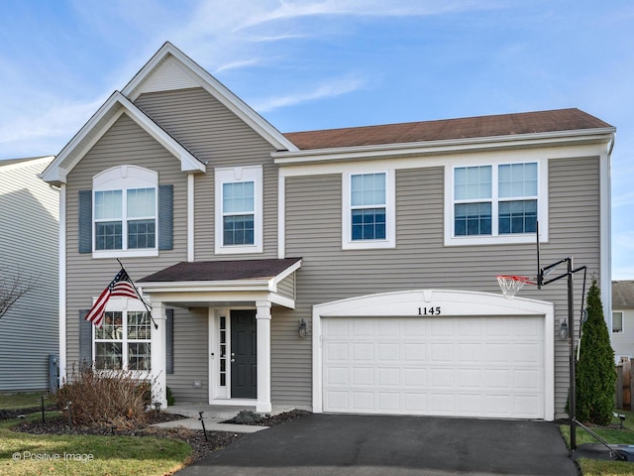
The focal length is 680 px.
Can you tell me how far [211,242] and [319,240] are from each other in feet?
8.11

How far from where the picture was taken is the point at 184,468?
9164 millimetres

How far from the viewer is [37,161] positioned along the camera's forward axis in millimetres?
22531

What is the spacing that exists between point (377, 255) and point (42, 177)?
8.05 meters

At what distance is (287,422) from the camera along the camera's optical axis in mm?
12633

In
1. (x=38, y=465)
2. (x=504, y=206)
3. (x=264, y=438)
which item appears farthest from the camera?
(x=504, y=206)

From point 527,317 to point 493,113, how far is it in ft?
18.7

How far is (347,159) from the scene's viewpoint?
14.3 metres

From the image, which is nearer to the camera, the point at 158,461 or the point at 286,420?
the point at 158,461

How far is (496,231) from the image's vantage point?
13.5 metres

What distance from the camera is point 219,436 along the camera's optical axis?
11156mm

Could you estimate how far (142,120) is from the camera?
50.8 feet

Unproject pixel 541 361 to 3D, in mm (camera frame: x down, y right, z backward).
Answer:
(2355, 4285, -13062)

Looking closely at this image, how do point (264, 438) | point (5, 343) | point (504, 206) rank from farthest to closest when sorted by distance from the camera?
point (5, 343) → point (504, 206) → point (264, 438)

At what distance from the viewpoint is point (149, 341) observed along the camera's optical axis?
49.8 feet

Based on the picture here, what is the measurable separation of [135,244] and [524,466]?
9935mm

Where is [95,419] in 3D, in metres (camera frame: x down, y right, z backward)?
(3.19, -3.88, -12.00)

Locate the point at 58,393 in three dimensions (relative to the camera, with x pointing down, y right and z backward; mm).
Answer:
(2964, -4934, -13078)

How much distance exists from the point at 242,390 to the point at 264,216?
12.5 feet

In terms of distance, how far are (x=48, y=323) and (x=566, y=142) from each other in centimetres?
1769

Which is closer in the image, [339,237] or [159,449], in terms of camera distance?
[159,449]

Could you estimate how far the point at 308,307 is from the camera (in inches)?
568

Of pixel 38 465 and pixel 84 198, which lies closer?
pixel 38 465
